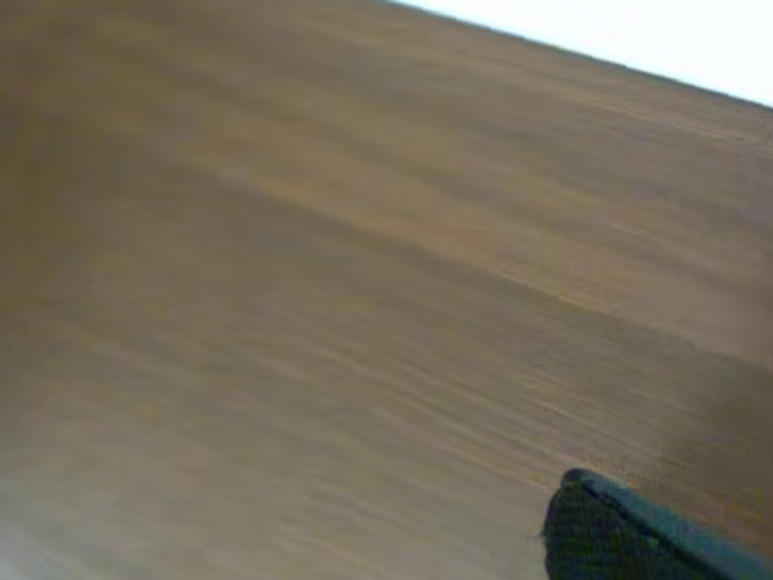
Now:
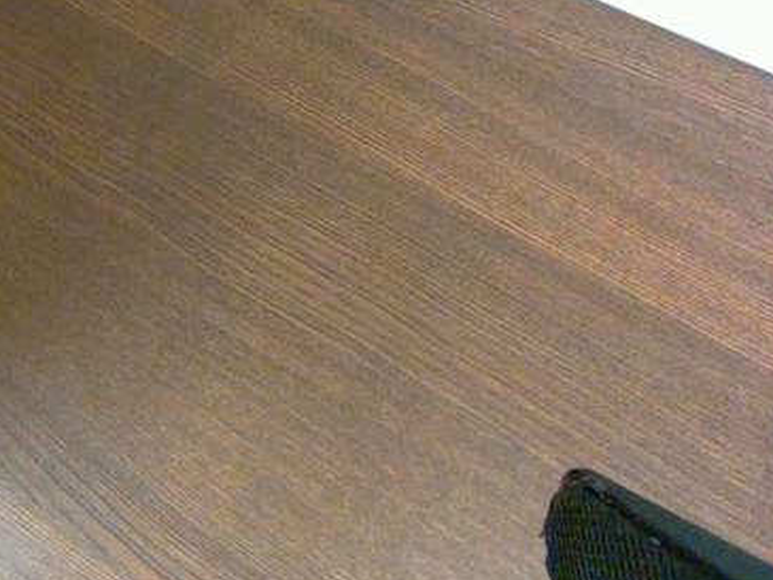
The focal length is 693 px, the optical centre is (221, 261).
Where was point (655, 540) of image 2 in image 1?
on the gripper
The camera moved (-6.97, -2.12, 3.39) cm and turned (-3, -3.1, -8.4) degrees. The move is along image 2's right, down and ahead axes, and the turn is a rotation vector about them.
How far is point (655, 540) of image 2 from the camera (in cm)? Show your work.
Same point in image 1: it moves with the camera, so can't triangulate
Estimated depth ≈ 7.3 cm
